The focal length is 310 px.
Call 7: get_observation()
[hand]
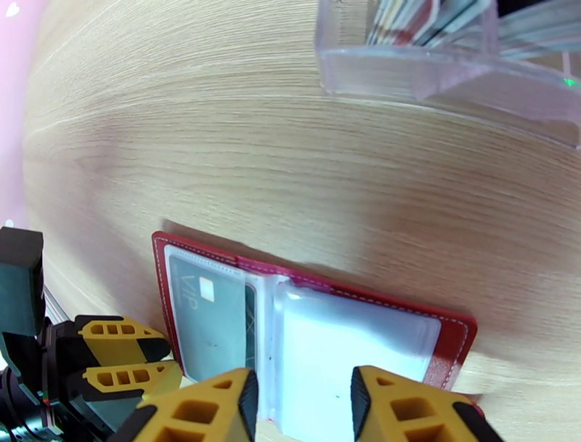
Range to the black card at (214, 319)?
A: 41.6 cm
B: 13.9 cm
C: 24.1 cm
B
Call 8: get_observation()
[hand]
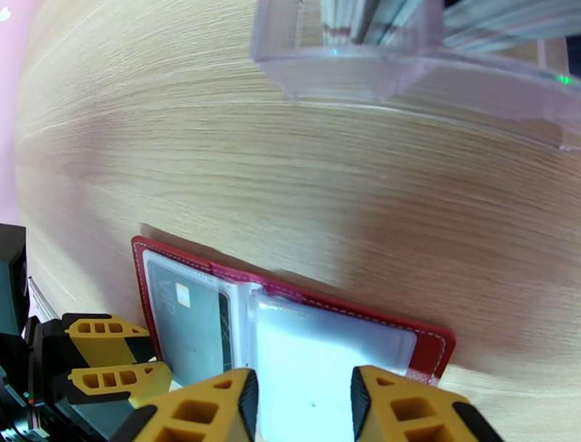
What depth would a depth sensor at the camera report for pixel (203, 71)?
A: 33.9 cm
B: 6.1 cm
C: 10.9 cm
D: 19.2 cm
C
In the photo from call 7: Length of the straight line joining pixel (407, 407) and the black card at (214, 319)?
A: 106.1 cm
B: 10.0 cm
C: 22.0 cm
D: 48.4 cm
B
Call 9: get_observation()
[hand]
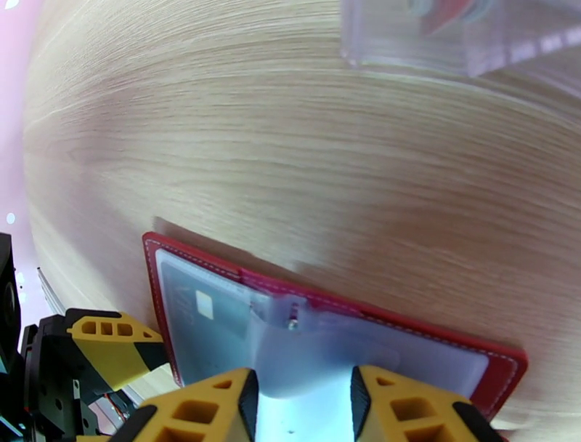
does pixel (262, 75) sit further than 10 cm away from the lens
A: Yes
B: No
B
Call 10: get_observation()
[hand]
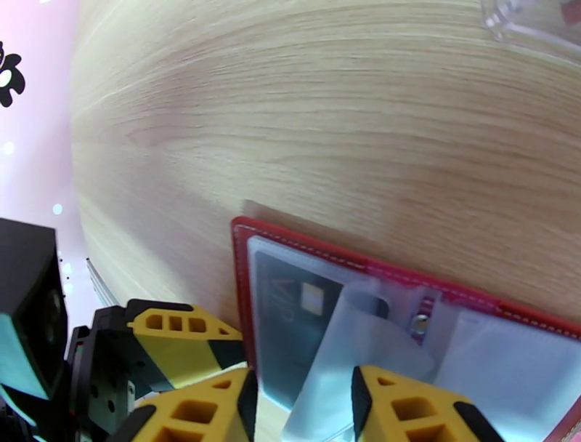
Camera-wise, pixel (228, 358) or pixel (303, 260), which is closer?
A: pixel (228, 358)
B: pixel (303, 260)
B
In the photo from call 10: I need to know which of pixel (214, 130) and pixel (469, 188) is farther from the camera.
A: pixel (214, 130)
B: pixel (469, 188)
A
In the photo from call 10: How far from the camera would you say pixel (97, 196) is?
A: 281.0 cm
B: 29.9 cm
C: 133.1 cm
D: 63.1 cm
B
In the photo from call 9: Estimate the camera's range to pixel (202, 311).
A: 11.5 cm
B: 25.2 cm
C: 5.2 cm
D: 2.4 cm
A
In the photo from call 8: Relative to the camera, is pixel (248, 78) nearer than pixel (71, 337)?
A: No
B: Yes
B
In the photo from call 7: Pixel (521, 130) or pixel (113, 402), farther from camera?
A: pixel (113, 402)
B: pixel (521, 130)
A
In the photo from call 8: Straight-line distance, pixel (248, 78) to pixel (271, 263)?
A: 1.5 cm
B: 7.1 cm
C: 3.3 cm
B
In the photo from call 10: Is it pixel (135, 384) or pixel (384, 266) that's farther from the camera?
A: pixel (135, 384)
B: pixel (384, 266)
A
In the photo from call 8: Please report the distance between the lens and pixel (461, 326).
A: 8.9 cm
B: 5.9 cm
A
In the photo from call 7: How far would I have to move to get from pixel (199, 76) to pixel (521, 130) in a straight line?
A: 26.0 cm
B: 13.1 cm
B
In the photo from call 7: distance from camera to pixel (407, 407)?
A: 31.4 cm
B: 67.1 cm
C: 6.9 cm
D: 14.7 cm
C
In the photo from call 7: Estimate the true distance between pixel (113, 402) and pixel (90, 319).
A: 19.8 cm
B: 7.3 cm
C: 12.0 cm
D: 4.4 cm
B
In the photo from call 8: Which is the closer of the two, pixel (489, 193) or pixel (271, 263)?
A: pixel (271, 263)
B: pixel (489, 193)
B
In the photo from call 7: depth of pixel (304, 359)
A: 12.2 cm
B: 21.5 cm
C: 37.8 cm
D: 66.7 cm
A
